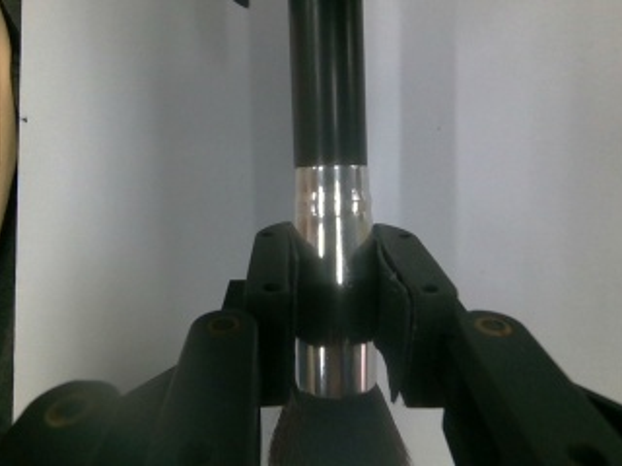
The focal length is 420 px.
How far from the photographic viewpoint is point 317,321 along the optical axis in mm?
89

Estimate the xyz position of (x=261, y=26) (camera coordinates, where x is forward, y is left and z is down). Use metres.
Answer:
(0.156, 0.018, -0.077)

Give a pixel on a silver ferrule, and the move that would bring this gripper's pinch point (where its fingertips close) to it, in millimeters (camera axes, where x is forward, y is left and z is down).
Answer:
(331,199), offset (-26, 0, -13)

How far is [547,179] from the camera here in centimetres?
15.9

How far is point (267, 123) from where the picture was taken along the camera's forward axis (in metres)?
0.158

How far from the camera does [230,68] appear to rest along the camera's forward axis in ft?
0.513

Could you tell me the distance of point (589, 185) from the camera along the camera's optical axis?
159 millimetres

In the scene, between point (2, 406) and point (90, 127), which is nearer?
point (90, 127)

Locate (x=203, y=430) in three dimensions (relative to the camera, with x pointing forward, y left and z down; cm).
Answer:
(4.9, 1.3, 2.3)

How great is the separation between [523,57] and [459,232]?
0.068 meters

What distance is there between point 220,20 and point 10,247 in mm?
164

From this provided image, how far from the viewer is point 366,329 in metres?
0.089

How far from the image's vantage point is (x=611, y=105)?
0.516 ft

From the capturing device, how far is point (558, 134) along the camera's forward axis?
15.8cm

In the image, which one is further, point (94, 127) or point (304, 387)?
point (94, 127)

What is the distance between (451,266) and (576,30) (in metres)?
0.097

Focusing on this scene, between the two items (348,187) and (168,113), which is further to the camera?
(168,113)

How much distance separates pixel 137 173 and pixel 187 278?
4.5 centimetres
